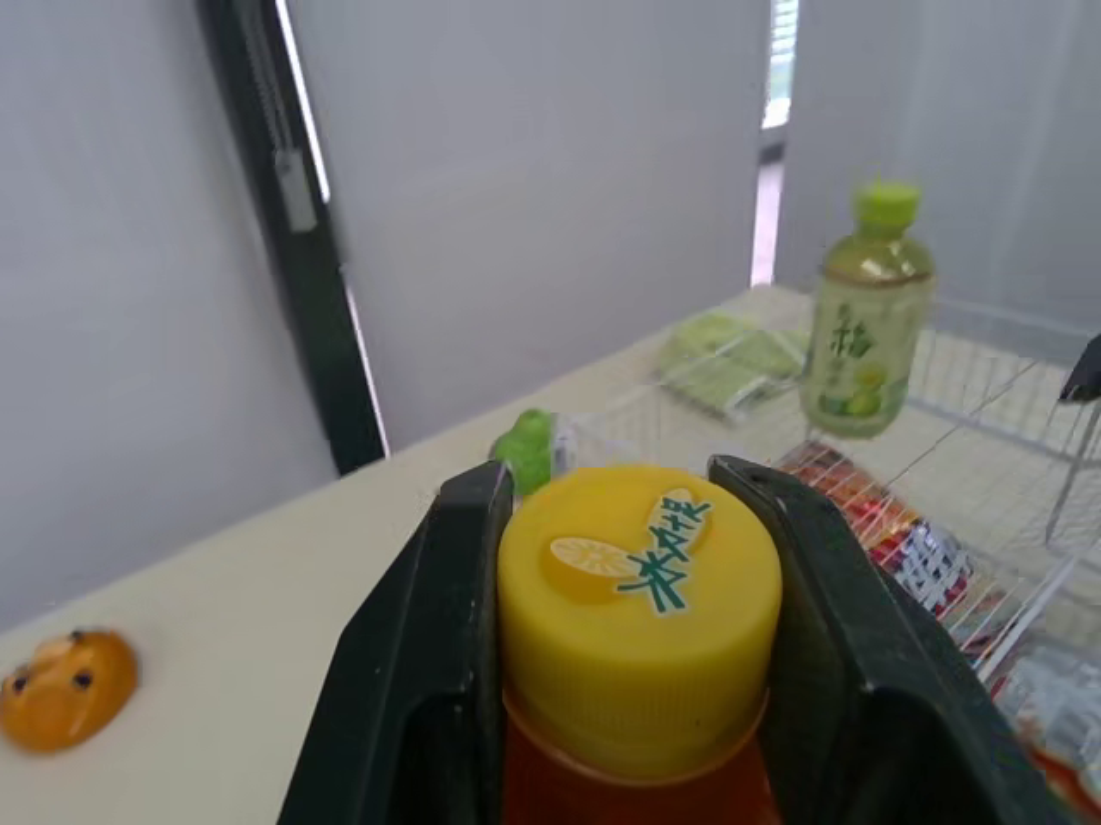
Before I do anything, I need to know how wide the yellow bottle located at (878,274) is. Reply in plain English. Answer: Roughly 6.1 cm.
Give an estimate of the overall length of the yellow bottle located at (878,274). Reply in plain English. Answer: close to 15.4 cm
